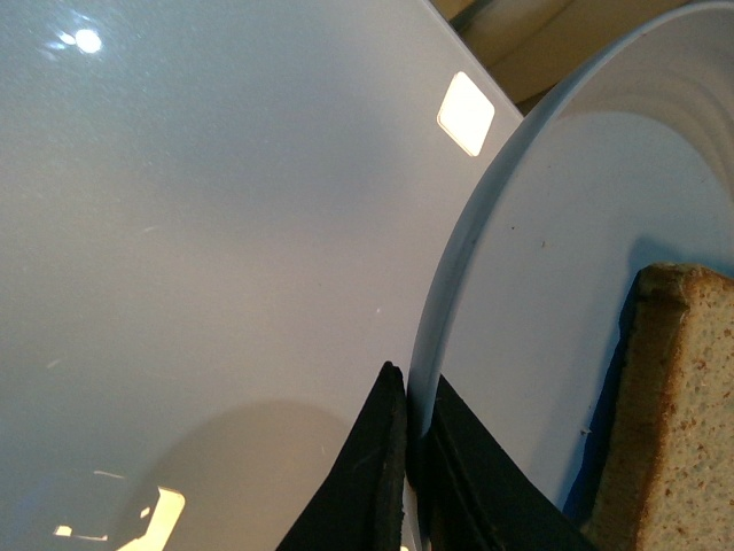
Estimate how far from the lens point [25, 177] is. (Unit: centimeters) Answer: 26.4 centimeters
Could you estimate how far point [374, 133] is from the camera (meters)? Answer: 0.427 meters
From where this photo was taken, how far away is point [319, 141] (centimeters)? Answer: 39.1 centimeters
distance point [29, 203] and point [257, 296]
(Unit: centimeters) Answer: 15.4 centimeters
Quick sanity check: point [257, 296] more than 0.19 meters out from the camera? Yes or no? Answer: yes
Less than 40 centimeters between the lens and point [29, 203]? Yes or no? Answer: yes
